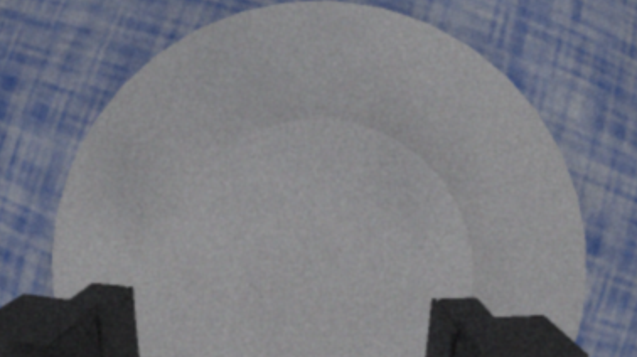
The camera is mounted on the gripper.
The distance separating the plate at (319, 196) from the fingertips is 0.07 meters.
The straight-line distance between the gripper tips and pixel (332, 236) is 0.06 meters.
